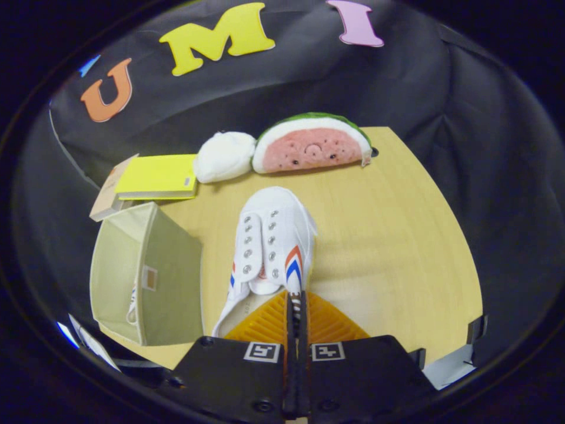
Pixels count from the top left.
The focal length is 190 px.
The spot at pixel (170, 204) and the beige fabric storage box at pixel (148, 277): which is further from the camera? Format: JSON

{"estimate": "spot at pixel (170, 204)"}

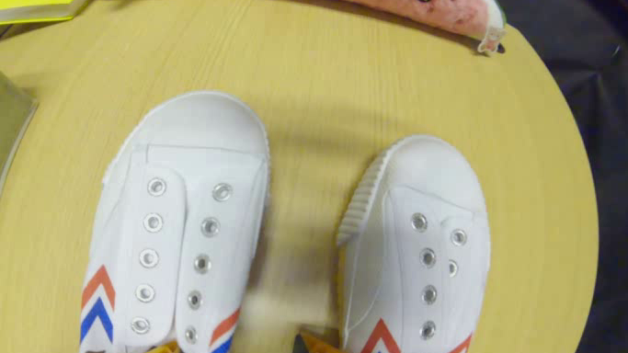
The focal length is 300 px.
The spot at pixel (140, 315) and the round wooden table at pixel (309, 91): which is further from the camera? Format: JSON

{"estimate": "round wooden table at pixel (309, 91)"}

